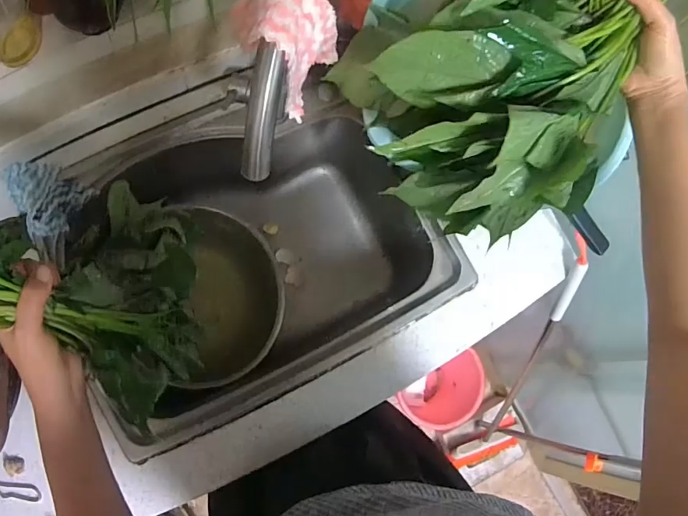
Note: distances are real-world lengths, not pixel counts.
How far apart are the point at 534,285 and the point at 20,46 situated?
31.64 inches

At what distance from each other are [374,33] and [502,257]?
437mm

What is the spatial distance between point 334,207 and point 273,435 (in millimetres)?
431

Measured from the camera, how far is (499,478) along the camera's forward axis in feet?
4.503

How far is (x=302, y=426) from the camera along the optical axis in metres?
0.627

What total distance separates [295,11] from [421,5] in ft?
0.783

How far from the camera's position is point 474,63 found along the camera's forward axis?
32.5 cm

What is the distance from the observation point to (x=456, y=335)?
696mm

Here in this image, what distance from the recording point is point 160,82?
2.041 feet

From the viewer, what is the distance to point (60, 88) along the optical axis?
53.6 centimetres

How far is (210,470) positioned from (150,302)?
0.311m

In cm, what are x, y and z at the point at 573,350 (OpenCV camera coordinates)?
(50.1, 22.0, 96.9)

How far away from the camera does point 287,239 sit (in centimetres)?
86.7

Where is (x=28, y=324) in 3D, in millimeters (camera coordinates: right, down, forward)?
(-231, 57, 294)

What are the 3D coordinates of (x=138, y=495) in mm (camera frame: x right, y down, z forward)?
(-292, 338, 569)

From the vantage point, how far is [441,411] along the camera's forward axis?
134.2cm

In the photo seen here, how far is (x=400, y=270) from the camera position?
85.1 centimetres
